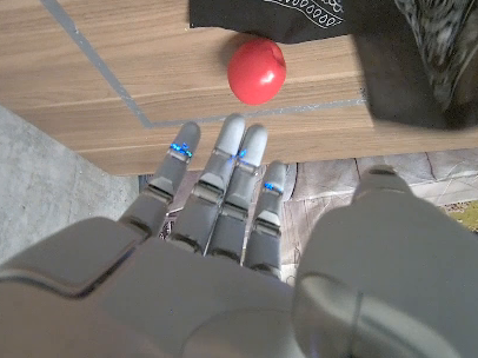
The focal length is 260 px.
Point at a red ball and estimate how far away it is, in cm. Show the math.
Location: (256, 68)
Endpoints: (226, 71), (286, 71)
Apparent size = 286 − 226 = 60 px
Physical size ≈ 7.9 cm
Distance from the camera = focal length × physical size / apparent size = 260 × 7.9 / 60 = 34.2 cm
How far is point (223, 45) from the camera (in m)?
0.364
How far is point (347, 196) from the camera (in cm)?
72.4
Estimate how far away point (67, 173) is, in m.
0.620
